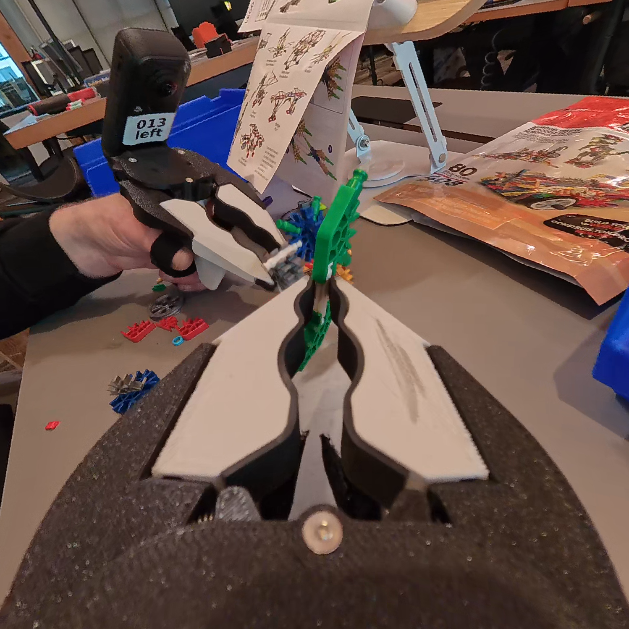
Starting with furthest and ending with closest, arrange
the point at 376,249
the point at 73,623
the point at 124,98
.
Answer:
the point at 376,249, the point at 124,98, the point at 73,623

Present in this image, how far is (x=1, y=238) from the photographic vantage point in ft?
1.10

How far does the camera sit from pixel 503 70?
5.999 feet

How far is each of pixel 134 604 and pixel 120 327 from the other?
35.1 cm

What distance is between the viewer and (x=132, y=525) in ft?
0.18

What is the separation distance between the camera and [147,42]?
21.7 cm

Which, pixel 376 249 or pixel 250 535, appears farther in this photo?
pixel 376 249

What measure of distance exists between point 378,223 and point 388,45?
0.15 meters

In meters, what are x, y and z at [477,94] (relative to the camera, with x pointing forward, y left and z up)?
(0.578, -0.283, 0.382)

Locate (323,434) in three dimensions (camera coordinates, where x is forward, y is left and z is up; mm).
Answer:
(205, -6, -72)

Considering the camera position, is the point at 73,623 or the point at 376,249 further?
the point at 376,249

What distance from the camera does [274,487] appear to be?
2.95 inches

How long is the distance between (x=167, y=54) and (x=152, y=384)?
23.0cm

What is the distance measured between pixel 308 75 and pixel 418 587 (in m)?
0.32

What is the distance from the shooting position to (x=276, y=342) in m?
0.10

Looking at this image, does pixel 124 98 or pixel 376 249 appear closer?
pixel 124 98

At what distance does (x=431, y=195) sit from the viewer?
33.8 centimetres

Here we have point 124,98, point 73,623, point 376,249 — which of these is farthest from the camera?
point 376,249

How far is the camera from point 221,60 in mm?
843

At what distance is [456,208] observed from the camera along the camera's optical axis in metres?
0.30

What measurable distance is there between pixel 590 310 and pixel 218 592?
263 millimetres

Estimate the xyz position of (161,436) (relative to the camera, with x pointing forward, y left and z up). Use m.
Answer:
(0.071, 0.031, -0.025)

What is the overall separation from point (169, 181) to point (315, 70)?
142 mm
